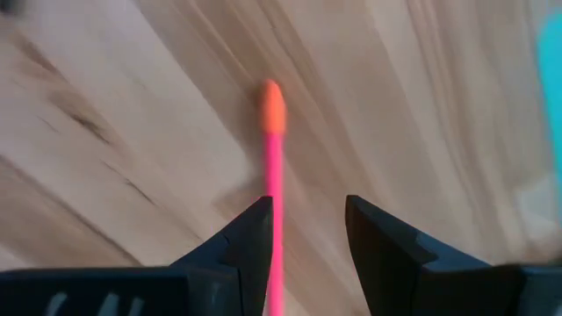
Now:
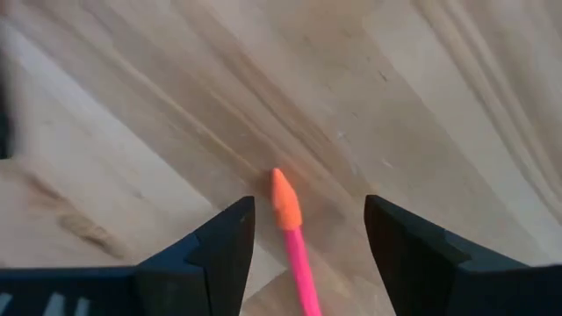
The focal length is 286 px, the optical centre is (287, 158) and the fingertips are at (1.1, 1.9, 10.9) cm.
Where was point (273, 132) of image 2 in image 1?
[273, 50]
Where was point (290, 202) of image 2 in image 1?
[277, 111]
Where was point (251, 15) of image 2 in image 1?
out of view
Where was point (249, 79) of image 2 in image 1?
out of view
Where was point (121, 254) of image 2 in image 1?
[113, 141]
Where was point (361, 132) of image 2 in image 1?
[340, 67]
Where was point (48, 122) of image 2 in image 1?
out of view
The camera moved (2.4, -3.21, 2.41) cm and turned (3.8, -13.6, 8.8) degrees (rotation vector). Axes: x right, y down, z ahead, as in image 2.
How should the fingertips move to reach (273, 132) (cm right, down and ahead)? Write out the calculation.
In image 1: (273, 50)
Lens distortion: small
Without the rotation = (273, 50) rotated by (-3.8, 13.6, -8.8) degrees = (326, 68)
Disparity in y = 68 - 132 = -64 px
Pixels from centre = 68 - 158 = -90 px
Depth = (focal length * move down - pixels from centre * move ahead) / disparity = (286 * (-3.21) - (-90) * 2.41) / (-64) = (-918.06 - (-216.9)) / (-64) = -701.16 / (-64) = 11.0 cm
Right of the camera = (x - centre x) * depth / focal length = (273 - 287) * 11.0 / 286 = -0.5 cm
Down from the camera = (y - centre y) * depth / focal length = (132 - 158) * 11.0 / 286 = -1.0 cm
Offset = (right, down, depth) - fingertips = (-0.5, -1.0, 11.0) - (1.1, 1.9, 10.9) = (-1.6, -2.9, 0.1) cm
Between the fingers? no
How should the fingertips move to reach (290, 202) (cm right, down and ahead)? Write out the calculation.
In image 1: (277, 111)
Lens distortion: small
Without the rotation = (277, 111) rotated by (-3.8, 13.6, -8.8) degrees = (339, 127)
Disparity in y = 127 - 202 = -75 px
Pixels from centre = 127 - 158 = -31 px
Depth = (focal length * move down - pixels from centre * move ahead) / disparity = (286 * (-3.21) - (-31) * 2.41) / (-75) = (-918.06 - (-74.71)) / (-75) = -843.35 / (-75) = 11.2 cm
Right of the camera = (x - centre x) * depth / focal length = (290 - 287) * 11.2 / 286 = 0.1 cm
Down from the camera = (y - centre y) * depth / focal length = (202 - 158) * 11.2 / 286 = 1.7 cm
Offset = (right, down, depth) - fingertips = (0.1, 1.7, 11.2) - (1.1, 1.9, 10.9) = (-1.0, -0.2, 0.3) cm
Between the fingers? yes
